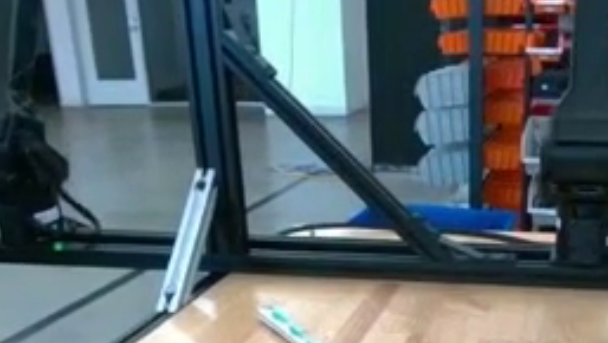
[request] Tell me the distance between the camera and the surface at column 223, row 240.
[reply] By my estimate, the surface at column 223, row 240 is 0.80 meters from the camera.
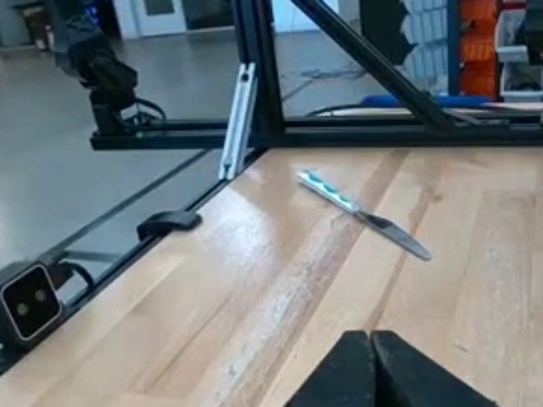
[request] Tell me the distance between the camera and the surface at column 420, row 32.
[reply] By my estimate, the surface at column 420, row 32 is 2.66 meters from the camera.
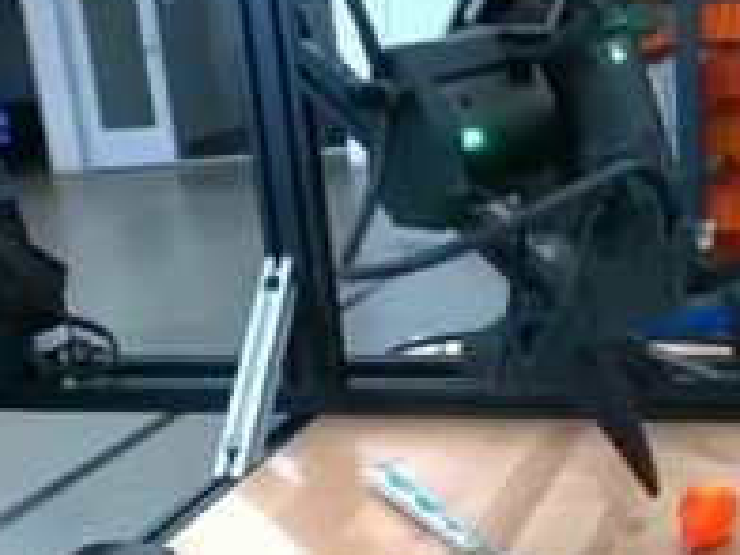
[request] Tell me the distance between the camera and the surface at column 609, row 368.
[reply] By my estimate, the surface at column 609, row 368 is 0.56 meters from the camera.
